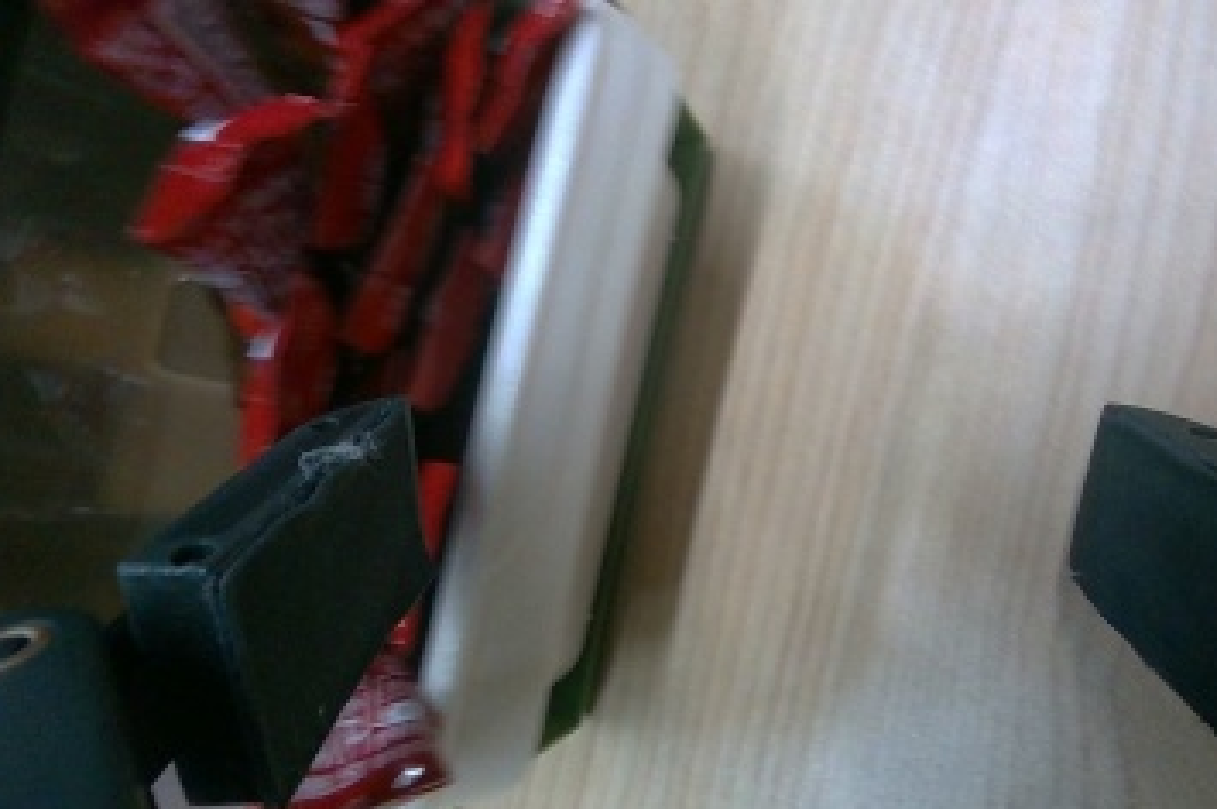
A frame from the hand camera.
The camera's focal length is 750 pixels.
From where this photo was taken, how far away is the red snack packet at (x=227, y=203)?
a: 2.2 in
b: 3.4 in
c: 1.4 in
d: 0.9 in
b
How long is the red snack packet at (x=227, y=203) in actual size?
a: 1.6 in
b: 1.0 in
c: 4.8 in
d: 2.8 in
b
